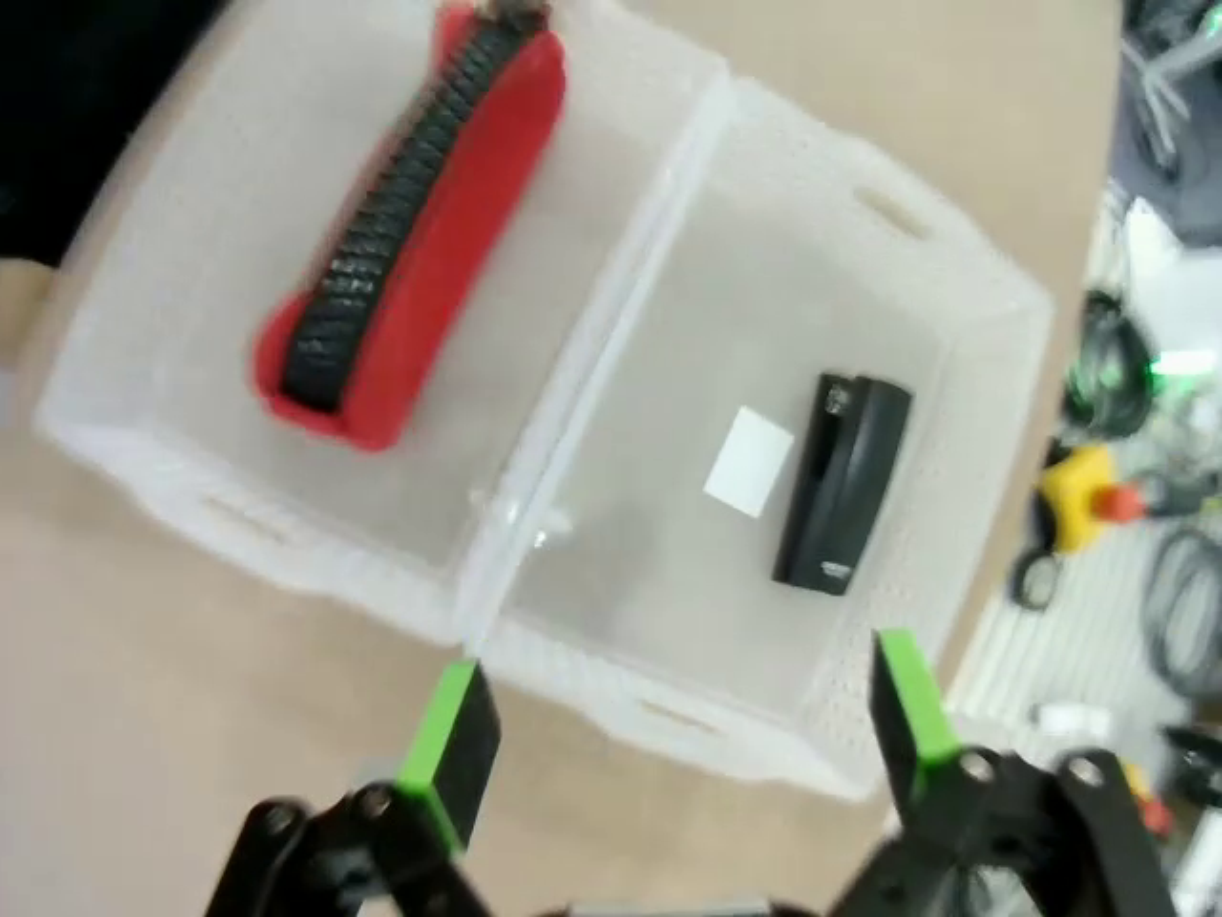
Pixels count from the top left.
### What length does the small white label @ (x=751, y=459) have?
about 52 millimetres

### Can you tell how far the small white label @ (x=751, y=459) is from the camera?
about 369 millimetres

